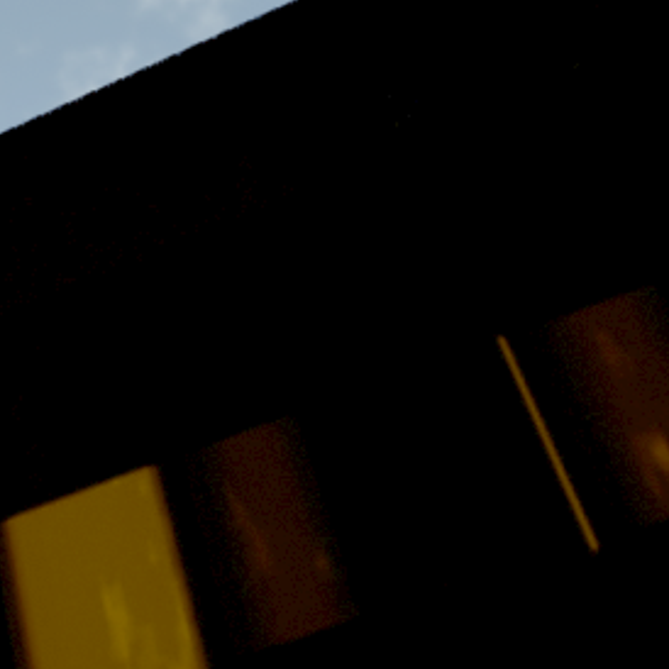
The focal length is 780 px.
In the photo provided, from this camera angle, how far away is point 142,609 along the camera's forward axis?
64 centimetres

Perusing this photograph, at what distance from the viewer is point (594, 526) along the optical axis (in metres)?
0.60

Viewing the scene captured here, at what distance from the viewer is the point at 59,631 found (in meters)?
0.65

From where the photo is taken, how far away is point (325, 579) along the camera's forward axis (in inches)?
25.1

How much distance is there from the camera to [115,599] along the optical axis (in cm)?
64

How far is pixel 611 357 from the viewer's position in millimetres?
624

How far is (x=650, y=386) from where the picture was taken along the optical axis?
62 centimetres

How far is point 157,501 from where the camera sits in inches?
25.5

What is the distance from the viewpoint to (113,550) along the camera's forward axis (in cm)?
65

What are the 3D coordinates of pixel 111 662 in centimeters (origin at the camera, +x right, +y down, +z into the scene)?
(-18, 25, 64)
